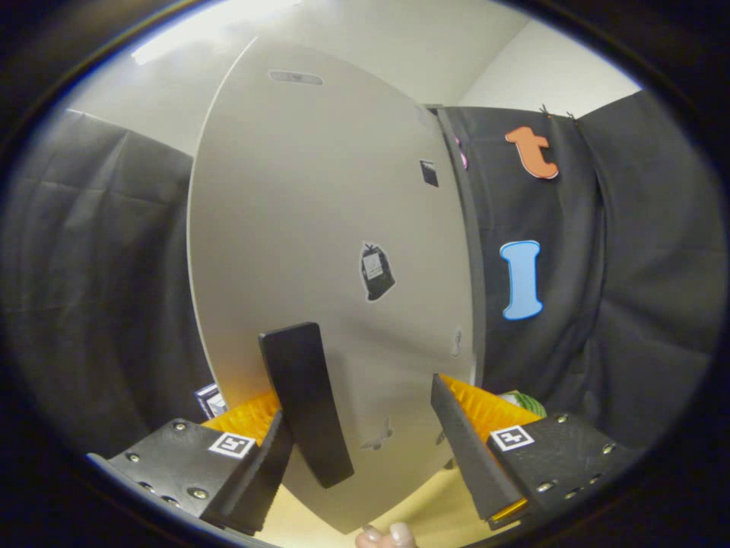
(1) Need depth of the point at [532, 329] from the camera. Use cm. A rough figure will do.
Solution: 69 cm
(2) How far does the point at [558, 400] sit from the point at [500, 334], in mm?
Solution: 536 mm
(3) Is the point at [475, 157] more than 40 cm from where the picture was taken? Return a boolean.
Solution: True
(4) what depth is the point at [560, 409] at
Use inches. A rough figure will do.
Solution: 27 in
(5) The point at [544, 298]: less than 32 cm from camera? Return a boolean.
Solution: False
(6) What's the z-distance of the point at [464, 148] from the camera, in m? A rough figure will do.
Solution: 0.69 m
